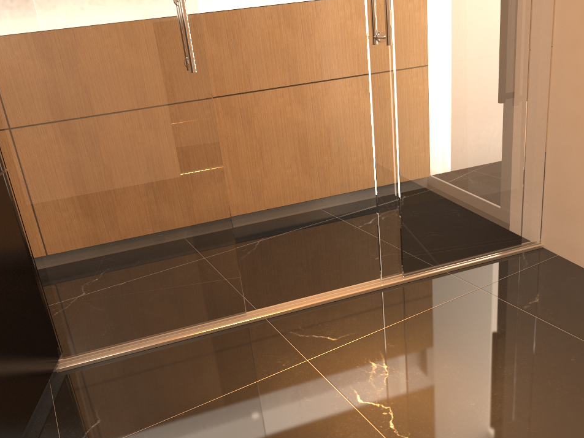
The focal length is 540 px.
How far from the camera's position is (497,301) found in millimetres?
2617

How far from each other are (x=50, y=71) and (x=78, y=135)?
27cm

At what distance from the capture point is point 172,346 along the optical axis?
2.56 meters

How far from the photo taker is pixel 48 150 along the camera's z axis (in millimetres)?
2193

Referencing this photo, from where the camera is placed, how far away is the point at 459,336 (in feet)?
7.83

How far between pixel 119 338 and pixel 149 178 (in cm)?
78

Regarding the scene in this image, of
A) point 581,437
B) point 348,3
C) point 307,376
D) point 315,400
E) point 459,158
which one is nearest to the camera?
point 581,437

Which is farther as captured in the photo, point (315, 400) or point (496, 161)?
point (496, 161)

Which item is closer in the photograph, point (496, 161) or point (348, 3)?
point (496, 161)

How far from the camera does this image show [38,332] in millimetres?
2281

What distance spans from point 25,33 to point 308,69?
77.7 inches

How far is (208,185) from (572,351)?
167 centimetres

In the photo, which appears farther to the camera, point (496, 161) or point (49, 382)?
point (496, 161)

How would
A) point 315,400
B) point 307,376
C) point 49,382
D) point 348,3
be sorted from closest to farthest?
point 315,400
point 307,376
point 49,382
point 348,3

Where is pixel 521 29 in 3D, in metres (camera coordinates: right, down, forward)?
(1.11, -0.92, 2.62)

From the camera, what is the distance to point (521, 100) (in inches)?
108

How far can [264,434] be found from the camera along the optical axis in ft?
6.44

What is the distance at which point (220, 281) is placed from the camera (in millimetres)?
2605

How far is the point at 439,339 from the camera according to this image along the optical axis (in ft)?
7.81

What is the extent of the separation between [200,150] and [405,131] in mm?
981

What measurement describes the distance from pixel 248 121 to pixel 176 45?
144cm

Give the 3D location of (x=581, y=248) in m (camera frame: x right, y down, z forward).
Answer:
(1.50, 0.15, 2.81)

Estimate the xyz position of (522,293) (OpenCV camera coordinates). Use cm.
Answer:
(112, 36, 266)
